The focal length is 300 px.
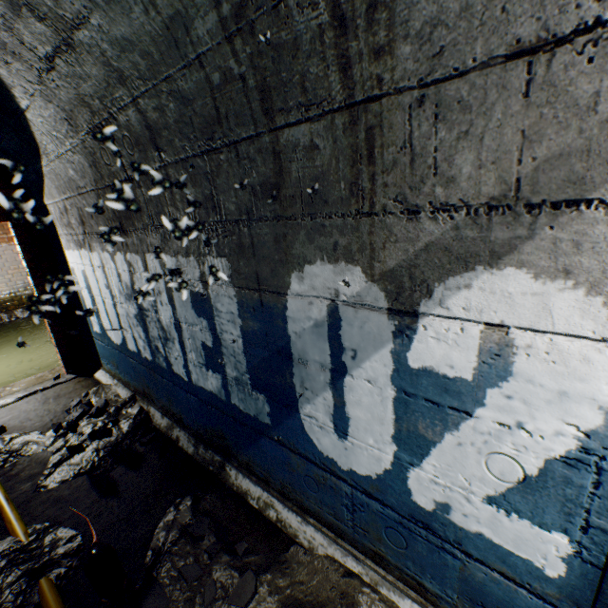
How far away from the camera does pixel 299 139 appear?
1115 mm

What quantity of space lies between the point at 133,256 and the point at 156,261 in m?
0.37

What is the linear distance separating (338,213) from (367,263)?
0.70 ft

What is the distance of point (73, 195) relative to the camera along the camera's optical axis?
2.81 metres

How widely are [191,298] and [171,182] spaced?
1.60 metres

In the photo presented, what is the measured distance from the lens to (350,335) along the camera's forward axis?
4.11 ft

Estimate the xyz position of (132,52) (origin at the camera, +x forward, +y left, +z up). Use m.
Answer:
(1.36, 0.77, 1.12)

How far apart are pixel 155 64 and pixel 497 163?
4.78ft

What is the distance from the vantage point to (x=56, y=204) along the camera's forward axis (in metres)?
3.25

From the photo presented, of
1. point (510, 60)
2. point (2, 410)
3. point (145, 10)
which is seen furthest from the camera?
point (2, 410)

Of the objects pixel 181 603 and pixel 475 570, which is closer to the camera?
pixel 475 570

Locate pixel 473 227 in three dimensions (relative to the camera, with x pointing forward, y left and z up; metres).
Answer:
(0.86, -0.48, 0.22)

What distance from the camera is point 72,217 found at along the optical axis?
3057mm

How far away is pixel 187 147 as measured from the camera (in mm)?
1524

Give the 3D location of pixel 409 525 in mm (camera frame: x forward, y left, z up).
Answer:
(1354, -472, -988)

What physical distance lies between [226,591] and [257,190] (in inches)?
79.7

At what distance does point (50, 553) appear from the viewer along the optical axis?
1.91 m

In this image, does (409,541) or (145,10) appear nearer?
(145,10)

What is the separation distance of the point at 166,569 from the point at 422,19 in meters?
2.68

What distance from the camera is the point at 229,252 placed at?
1602 millimetres

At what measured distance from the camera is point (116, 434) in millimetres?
2906

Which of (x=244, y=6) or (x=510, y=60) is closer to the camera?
(x=510, y=60)

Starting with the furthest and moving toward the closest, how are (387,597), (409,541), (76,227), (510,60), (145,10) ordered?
(76,227) > (387,597) > (409,541) > (145,10) > (510,60)
